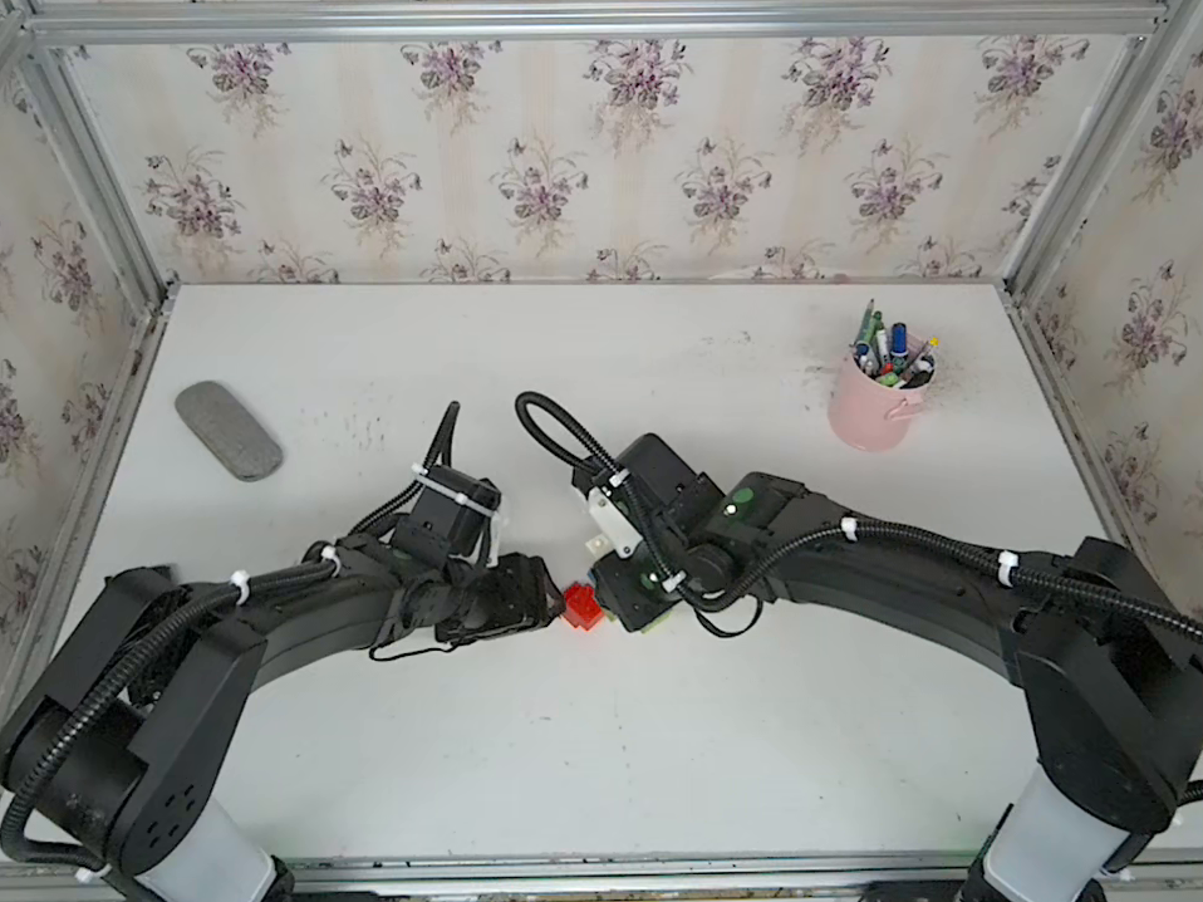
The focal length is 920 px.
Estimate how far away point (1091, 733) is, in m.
0.46
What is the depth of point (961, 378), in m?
1.13
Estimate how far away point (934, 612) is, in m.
0.52
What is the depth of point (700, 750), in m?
0.85
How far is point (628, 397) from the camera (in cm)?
110.3
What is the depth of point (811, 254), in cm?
123.9
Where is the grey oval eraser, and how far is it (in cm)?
(206, 406), 104.9 cm
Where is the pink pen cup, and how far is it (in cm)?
(877, 393), 98.1 cm
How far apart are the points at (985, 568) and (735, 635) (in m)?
0.26
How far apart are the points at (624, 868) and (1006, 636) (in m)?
0.47
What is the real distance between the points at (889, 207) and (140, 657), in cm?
104.0
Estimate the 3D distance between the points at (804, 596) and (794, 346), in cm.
61.1
